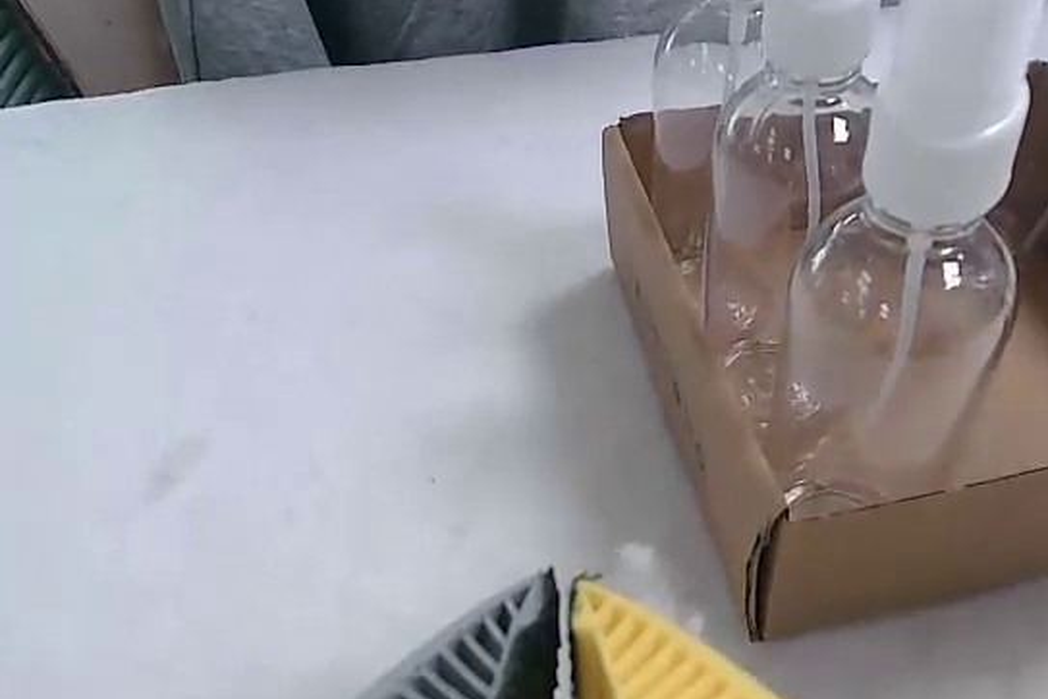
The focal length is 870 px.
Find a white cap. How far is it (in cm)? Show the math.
Pixel: (946, 101)
Opposite edges: (886, 79), (1026, 104)
Size in the image = sqrt((1026 - 886)^2 + (104 - 79)^2) = 142 px
Actual size ≈ 2.2 cm
Distance from the camera = focal length * actual size / size in the image = 870 * 2.2 / 142 = 13.5 cm
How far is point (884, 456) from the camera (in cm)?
19.3
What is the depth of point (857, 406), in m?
0.182
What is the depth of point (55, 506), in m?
0.260
